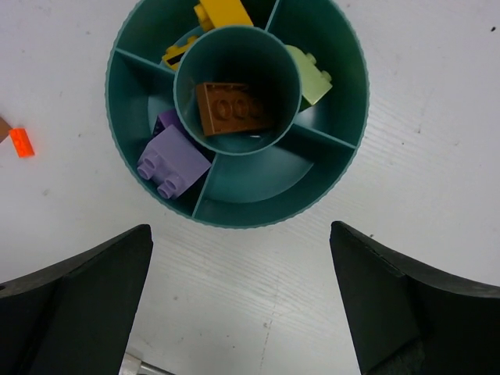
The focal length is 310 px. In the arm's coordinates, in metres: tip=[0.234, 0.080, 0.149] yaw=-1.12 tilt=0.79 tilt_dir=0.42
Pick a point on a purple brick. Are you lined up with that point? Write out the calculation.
Purple brick: at (170, 162)
Going straight down, the gripper lands at: (241, 212)
Offset right in the image ~ -0.036 m
Offset up in the image ~ 0.033 m
Image right, in the arm's axes = (cos(yaw), sin(yaw)) = (cos(-1.12), sin(-1.12)) = (0.436, -0.900)
Image up, in the arm's axes = (-sin(yaw), cos(yaw)) = (0.900, 0.436)
Move = offset right * image right + offset up * image up = -0.036 * (0.436, -0.900) + 0.033 * (0.900, 0.436) = (0.014, 0.047) m
New position = tip + move = (0.234, 0.080) + (0.014, 0.047) = (0.248, 0.127) m
Distance to move = sqrt(0.014**2 + 0.047**2) = 0.049 m
Lined up (within 0.02 m)? 0.049 >= 0.02, so no
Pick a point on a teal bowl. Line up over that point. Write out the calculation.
Teal bowl: at (264, 177)
Going straight down, the gripper lands at: (241, 212)
Offset right in the image ~ 0.019 m
Offset up in the image ~ 0.020 m
Image right, in the arm's axes = (cos(yaw), sin(yaw)) = (cos(-1.12), sin(-1.12)) = (0.436, -0.900)
Image up, in the arm's axes = (-sin(yaw), cos(yaw)) = (0.900, 0.436)
Move = offset right * image right + offset up * image up = 0.019 * (0.436, -0.900) + 0.020 * (0.900, 0.436) = (0.026, -0.008) m
New position = tip + move = (0.234, 0.080) + (0.026, -0.008) = (0.260, 0.072) m
Distance to move = sqrt(0.026**2 + (-0.008)**2) = 0.027 m
Lined up before the move (within 0.02 m)? 0.027 >= 0.02, so no
